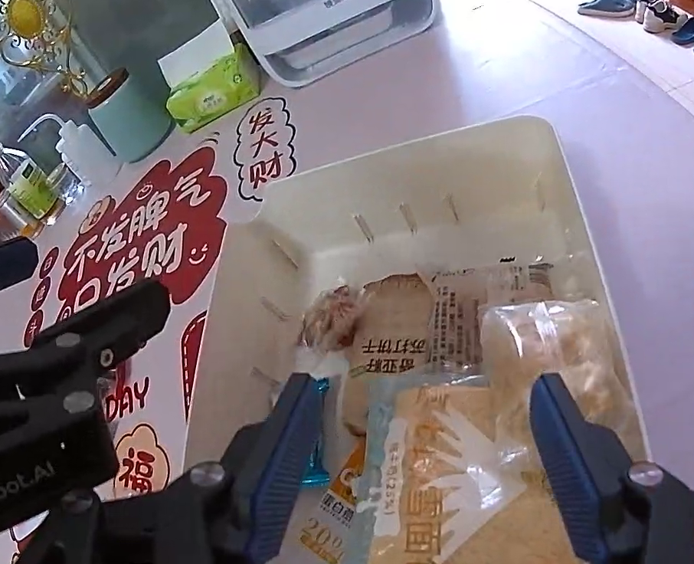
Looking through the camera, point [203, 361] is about 285 mm away.
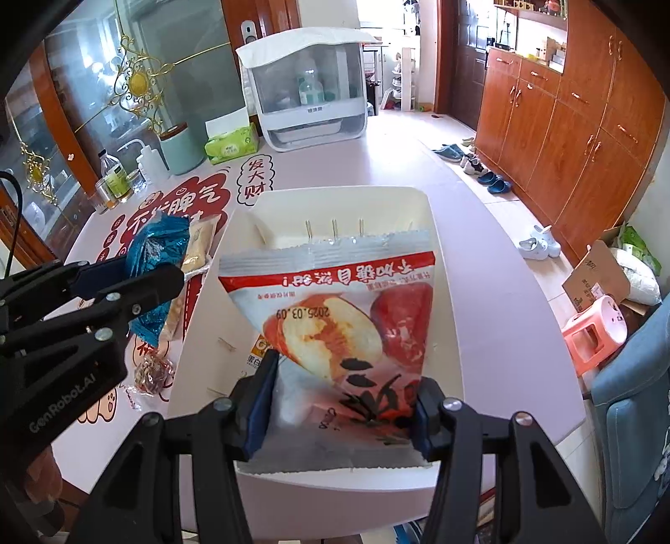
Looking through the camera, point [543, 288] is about 1063 mm away.
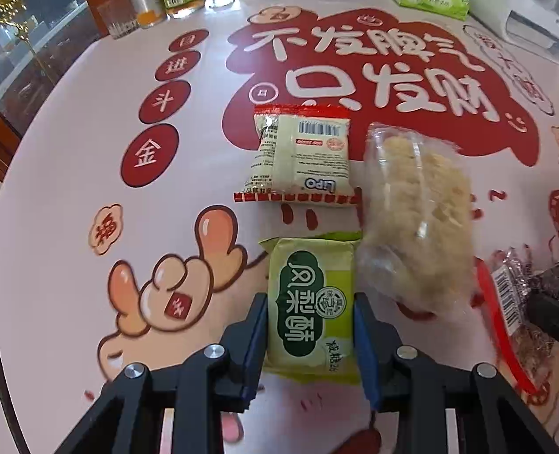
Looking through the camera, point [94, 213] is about 178 mm away.
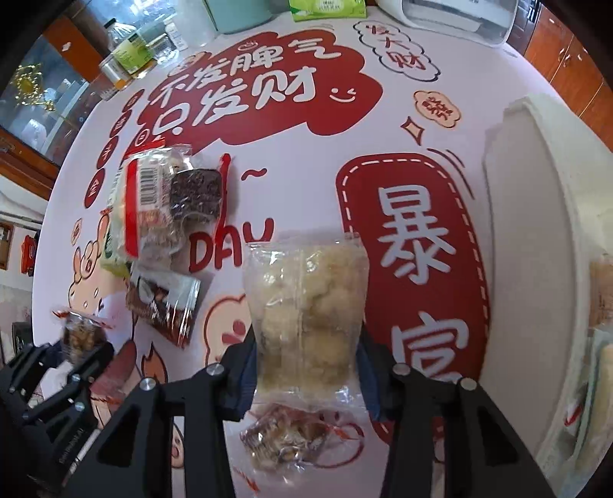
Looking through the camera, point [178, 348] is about 148 mm away.
